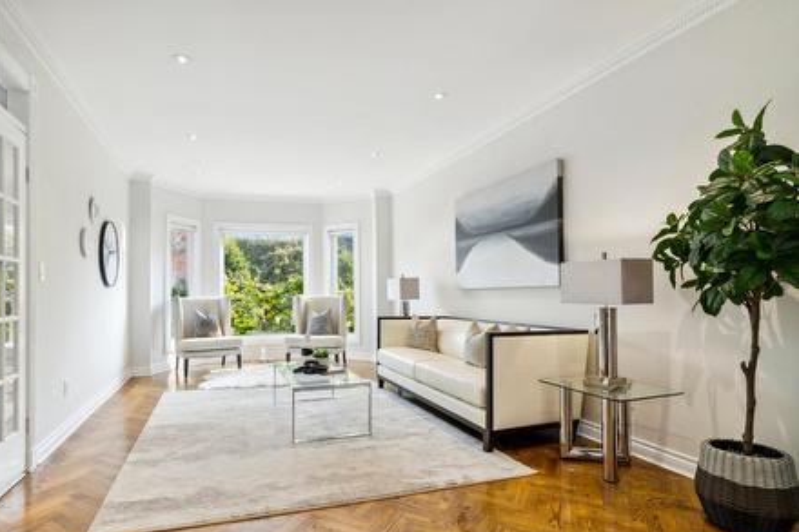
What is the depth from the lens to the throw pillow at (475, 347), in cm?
372.3
